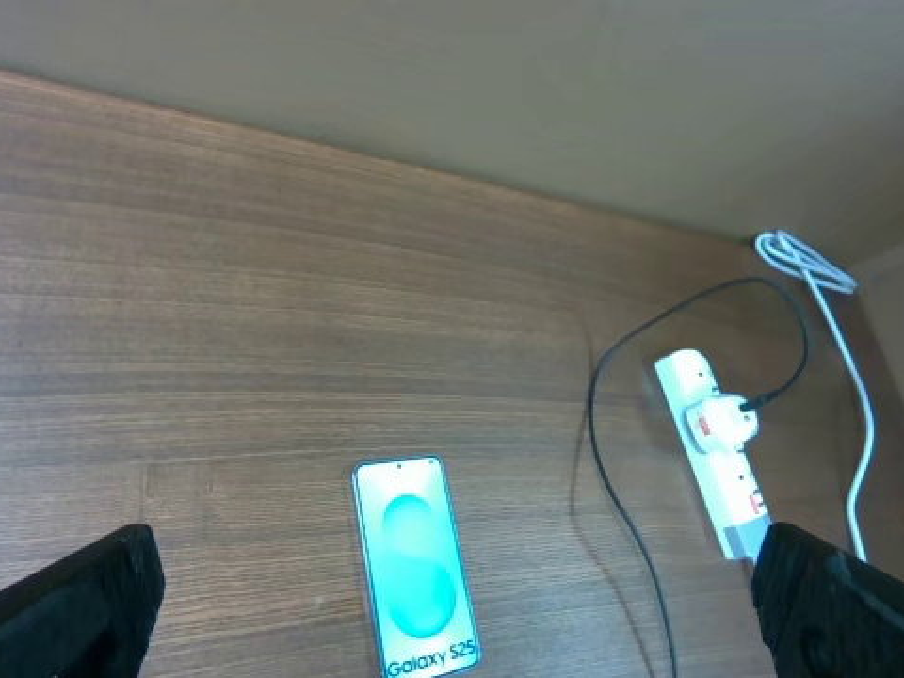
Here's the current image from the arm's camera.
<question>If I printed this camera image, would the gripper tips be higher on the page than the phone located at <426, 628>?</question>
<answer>Yes.</answer>
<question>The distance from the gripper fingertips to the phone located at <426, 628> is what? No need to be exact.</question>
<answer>Around 35 centimeters, I'd say.</answer>
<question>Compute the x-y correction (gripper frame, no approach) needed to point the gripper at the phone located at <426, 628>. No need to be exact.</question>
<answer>It's 2 centimeters left and 28 centimeters down.</answer>
